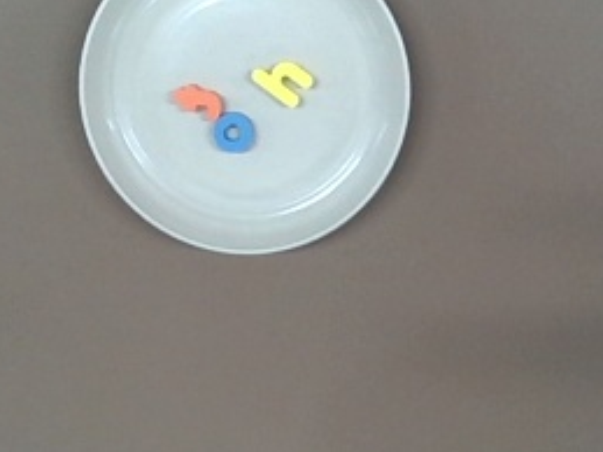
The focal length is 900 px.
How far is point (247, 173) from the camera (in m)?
0.57
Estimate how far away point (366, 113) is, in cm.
55.6
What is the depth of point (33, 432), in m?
0.63
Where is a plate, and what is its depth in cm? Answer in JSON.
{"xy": [245, 59], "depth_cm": 55.3}
